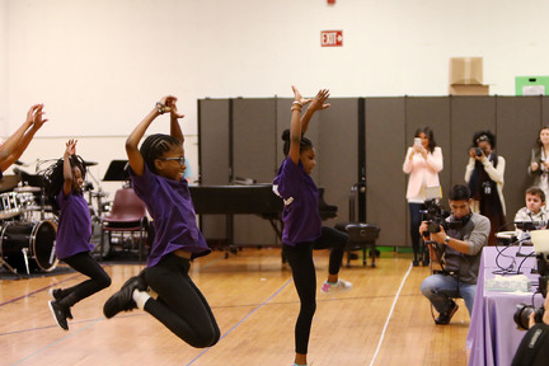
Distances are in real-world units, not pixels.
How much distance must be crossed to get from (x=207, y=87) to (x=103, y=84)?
1.71 metres

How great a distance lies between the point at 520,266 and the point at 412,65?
8929 millimetres

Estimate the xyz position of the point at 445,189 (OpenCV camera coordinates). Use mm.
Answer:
(2520, 103, 13439)

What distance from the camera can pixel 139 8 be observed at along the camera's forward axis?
581 inches

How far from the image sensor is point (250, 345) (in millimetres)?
7196

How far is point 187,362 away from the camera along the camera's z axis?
6562 mm

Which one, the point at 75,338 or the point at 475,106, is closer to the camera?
the point at 75,338

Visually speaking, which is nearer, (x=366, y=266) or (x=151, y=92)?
(x=366, y=266)

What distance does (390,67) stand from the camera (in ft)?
47.0

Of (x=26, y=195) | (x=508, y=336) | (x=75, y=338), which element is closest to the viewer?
(x=508, y=336)

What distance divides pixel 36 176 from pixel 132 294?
768cm

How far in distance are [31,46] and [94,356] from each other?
925cm

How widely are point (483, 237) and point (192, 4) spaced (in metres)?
8.80

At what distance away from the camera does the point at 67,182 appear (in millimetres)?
7135

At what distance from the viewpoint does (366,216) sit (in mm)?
13609

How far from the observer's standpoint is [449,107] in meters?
13.4

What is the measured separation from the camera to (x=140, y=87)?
48.4 feet

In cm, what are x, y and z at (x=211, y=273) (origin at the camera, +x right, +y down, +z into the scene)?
(-80, 116, 1159)

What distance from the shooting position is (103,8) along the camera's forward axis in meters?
14.8

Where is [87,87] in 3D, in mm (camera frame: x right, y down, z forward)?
(-3045, -1557, 14843)

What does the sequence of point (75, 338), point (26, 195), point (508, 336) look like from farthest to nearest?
point (26, 195) > point (75, 338) > point (508, 336)

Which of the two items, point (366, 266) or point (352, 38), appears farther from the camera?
point (352, 38)

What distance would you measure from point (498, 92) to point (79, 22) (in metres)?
6.78
